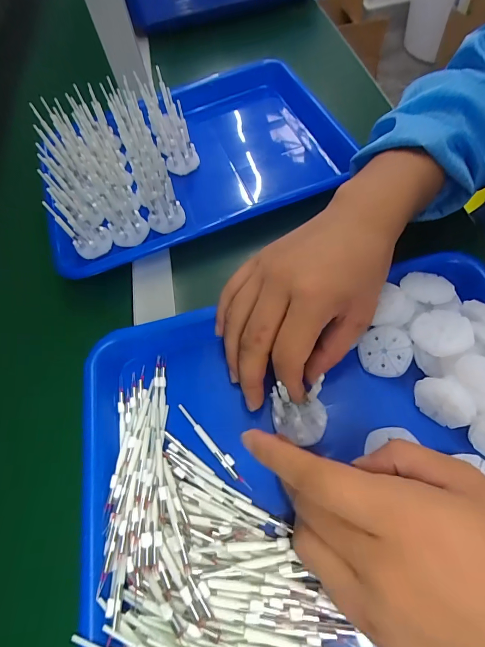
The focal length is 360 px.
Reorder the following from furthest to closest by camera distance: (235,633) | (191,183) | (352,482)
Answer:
(191,183), (235,633), (352,482)

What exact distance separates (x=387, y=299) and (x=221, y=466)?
17.6 cm

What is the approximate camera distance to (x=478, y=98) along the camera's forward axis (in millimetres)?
272

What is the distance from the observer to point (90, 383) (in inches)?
11.24

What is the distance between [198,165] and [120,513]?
353 mm

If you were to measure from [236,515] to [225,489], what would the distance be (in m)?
0.018

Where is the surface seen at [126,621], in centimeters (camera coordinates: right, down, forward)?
(-6.6, 17.0, 21.4)

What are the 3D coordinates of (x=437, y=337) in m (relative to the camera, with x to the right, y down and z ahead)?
(0.137, 0.009, 0.253)

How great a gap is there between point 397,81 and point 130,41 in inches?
62.70

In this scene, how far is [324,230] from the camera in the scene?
261 millimetres

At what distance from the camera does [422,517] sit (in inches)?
6.50

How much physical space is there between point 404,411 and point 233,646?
17.7 cm

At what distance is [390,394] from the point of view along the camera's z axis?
276 millimetres

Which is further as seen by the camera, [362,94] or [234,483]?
[362,94]

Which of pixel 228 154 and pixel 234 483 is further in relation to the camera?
pixel 228 154

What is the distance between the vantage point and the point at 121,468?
0.255 metres

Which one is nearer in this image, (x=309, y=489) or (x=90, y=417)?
(x=309, y=489)

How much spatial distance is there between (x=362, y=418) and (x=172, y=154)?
33.2cm

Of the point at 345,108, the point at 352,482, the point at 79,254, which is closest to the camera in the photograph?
the point at 352,482

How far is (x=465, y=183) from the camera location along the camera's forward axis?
280 millimetres

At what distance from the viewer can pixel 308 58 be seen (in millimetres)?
606

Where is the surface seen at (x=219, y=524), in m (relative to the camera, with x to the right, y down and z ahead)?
(-0.015, 0.128, 0.236)

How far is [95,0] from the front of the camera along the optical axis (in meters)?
0.372
